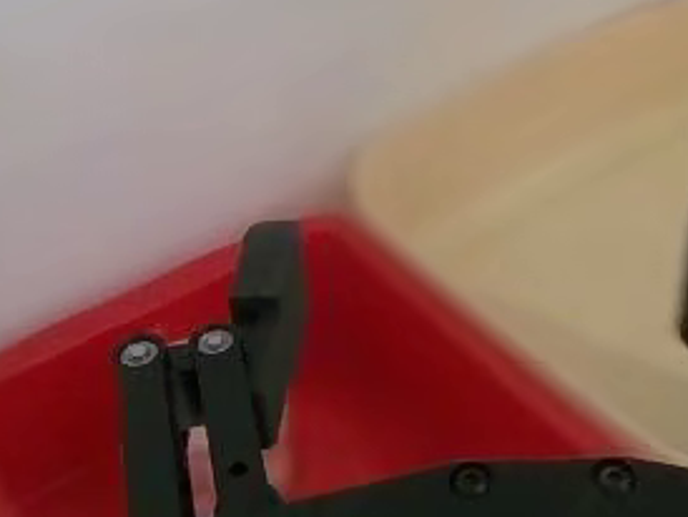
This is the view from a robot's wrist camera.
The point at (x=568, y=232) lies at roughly 57.4cm from the camera.
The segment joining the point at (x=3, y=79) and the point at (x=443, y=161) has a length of 25.3cm.
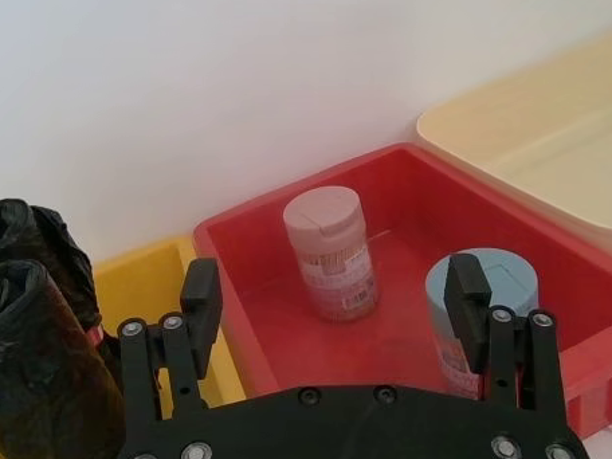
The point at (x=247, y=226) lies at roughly 40.4cm from the camera.
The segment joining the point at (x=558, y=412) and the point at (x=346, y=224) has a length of 21.4cm.
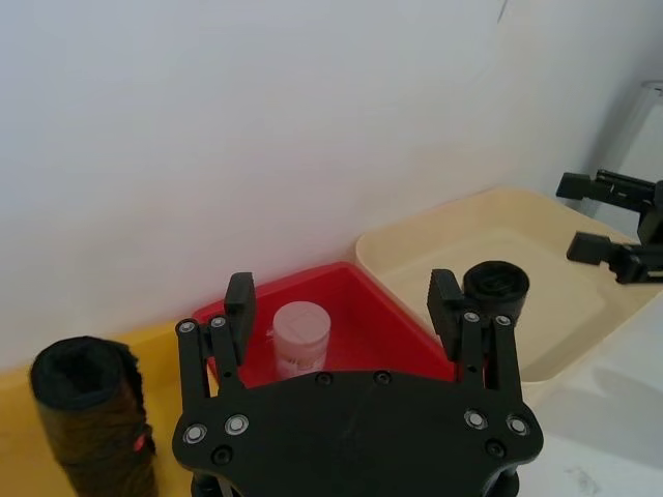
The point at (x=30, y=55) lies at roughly 21.8cm from the camera.
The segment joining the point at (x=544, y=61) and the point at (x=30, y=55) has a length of 57.5cm.
